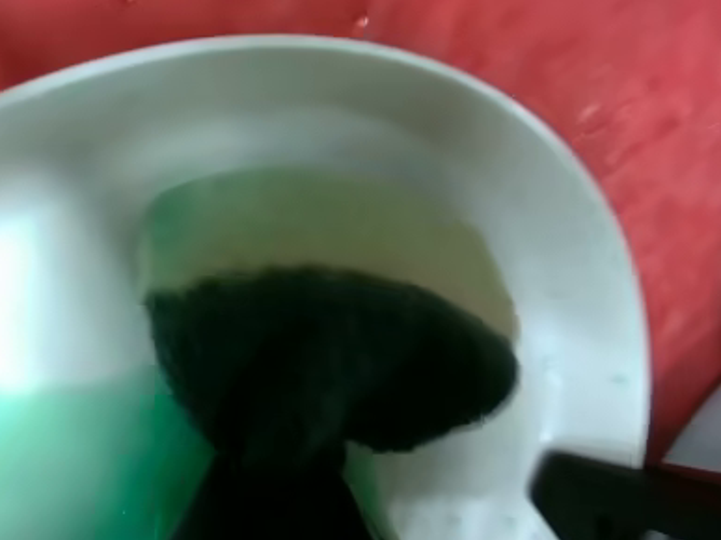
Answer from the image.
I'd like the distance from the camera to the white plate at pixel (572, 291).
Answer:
The depth is 13.3 centimetres.
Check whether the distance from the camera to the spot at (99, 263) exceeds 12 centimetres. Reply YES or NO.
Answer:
NO
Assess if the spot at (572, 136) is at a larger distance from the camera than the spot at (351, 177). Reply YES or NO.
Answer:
YES
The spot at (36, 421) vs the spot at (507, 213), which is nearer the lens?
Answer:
The spot at (36, 421), I think.
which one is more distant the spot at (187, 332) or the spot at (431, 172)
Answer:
That would be the spot at (431, 172).
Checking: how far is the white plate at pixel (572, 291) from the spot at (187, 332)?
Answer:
They're about 8.3 centimetres apart.
